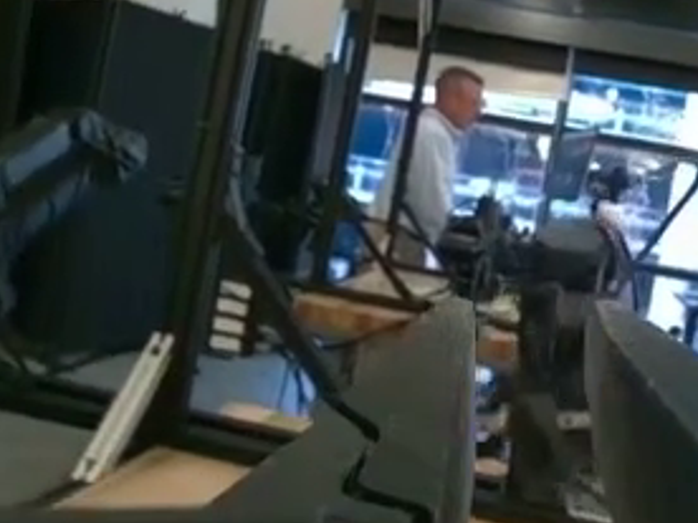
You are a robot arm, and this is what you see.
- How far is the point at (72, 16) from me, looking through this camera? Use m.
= 3.73
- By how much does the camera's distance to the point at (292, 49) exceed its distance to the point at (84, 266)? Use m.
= 1.10
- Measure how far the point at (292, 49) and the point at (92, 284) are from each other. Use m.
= 1.76
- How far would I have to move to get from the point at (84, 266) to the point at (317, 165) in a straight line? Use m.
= 1.01
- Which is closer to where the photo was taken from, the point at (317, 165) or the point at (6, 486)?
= point at (6, 486)
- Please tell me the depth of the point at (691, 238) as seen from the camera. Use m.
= 4.64
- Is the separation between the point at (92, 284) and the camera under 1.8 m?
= no
